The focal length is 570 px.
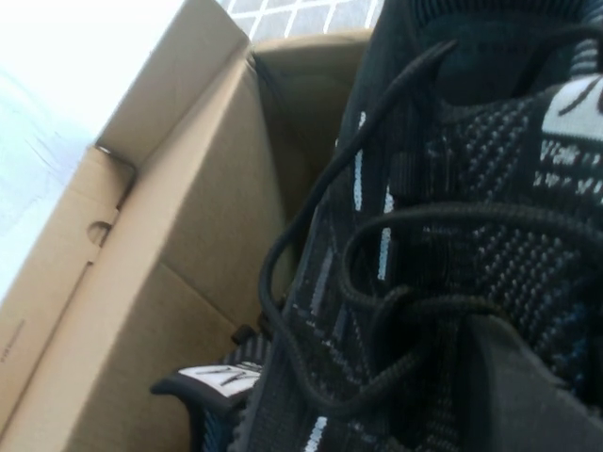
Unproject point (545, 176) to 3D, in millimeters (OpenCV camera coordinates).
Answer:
(45, -11, 104)

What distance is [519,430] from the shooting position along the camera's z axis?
0.230ft

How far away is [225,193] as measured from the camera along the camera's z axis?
283 mm

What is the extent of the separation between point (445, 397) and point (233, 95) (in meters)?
0.211

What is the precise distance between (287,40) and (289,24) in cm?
28.8

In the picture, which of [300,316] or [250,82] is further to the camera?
[250,82]

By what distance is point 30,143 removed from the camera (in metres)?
0.397

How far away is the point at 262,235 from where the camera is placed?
31.2 centimetres

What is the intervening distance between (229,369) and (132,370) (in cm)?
4.3

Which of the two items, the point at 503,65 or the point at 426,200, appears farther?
the point at 503,65

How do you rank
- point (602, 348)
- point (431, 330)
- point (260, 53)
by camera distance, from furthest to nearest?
point (260, 53) → point (431, 330) → point (602, 348)

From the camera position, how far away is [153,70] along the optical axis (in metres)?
0.343

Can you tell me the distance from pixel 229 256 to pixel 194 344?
47 millimetres

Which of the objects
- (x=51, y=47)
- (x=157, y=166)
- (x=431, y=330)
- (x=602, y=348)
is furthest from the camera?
(x=51, y=47)

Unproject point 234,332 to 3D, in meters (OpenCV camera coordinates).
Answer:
(-0.033, 0.048, 0.292)

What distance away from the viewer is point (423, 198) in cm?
12.9

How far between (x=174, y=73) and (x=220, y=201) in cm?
10.5

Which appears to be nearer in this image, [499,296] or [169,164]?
[499,296]

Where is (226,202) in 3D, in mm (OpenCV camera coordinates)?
(-36, -18, 284)

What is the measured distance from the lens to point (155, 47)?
1.081 ft

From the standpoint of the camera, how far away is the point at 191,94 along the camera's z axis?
0.346 metres

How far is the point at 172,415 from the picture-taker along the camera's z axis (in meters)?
0.258

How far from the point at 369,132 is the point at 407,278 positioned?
0.035 m
